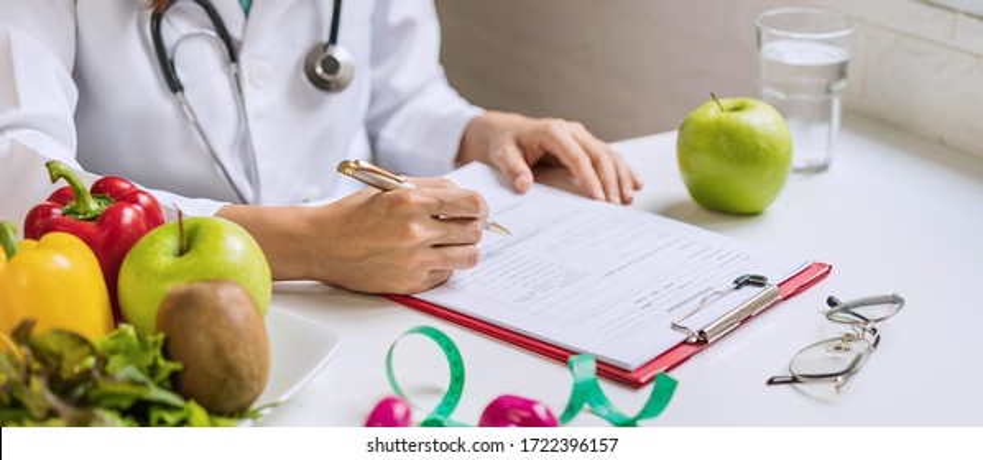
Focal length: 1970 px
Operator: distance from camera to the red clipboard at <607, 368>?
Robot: Roughly 122.3 cm.
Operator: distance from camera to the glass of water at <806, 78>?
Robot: Roughly 160.4 cm.
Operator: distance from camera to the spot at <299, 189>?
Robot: Roughly 167.5 cm.
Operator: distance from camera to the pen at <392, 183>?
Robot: Roughly 134.0 cm.
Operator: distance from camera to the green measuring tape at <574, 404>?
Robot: Roughly 117.2 cm.
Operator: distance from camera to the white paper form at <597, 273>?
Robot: Roughly 134.4 cm.
